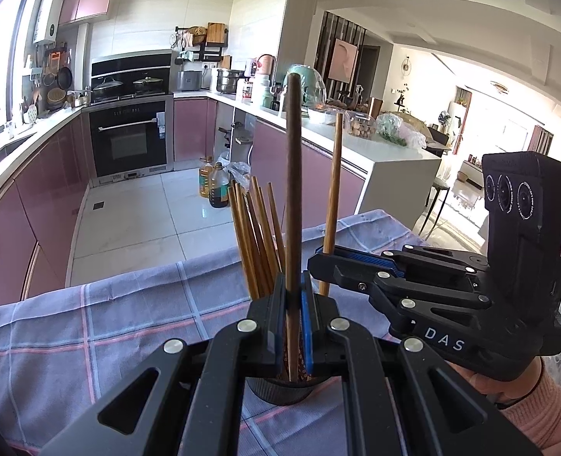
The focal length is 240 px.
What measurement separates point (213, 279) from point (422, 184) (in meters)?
1.078

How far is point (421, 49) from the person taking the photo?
2.800 metres

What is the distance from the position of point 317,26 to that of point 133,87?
2552 mm

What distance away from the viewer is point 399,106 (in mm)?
3852

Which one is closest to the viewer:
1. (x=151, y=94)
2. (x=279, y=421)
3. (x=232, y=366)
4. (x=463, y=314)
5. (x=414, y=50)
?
(x=232, y=366)

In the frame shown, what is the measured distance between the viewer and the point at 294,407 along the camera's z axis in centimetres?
22.8

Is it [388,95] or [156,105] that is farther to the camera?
[388,95]

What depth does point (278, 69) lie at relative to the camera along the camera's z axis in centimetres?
149.2

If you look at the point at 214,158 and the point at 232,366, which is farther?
the point at 214,158

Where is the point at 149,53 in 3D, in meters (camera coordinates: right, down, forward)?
(-1.351, -1.728, 1.648)

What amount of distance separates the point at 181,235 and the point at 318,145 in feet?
3.554

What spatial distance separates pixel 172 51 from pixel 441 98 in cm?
540.4

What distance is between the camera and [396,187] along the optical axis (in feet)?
2.862

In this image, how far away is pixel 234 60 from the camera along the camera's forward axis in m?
2.000

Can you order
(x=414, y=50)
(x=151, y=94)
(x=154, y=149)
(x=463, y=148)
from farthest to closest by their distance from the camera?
(x=463, y=148), (x=414, y=50), (x=154, y=149), (x=151, y=94)

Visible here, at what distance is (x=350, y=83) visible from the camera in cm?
324.4

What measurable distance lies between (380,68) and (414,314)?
4.905m

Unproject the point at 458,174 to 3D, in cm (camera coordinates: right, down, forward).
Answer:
(322.1, -93.9, 337.3)

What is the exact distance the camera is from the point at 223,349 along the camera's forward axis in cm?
6.7

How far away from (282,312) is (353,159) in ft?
2.460

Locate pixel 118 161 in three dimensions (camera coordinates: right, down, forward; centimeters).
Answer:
(-153.9, -60.2, 181.9)

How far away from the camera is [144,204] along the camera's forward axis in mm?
1697

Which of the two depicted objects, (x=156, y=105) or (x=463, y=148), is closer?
(x=156, y=105)
